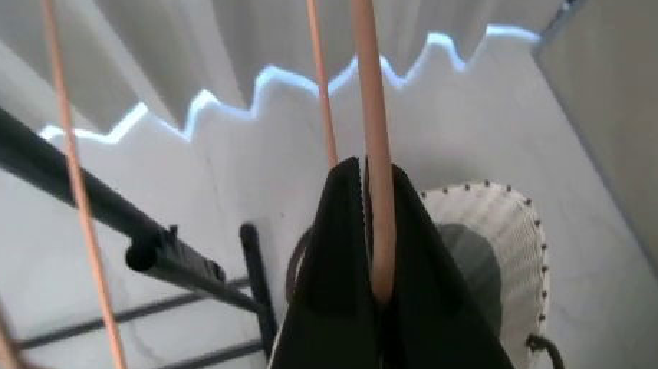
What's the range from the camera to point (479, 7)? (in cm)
approx. 109.7 cm
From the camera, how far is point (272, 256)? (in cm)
approx. 108.2 cm
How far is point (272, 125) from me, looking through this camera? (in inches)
approx. 46.3 in
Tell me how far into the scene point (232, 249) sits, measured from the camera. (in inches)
approx. 42.7 in
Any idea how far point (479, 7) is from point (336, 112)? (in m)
approx. 0.422 m
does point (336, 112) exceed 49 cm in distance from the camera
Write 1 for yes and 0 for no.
1
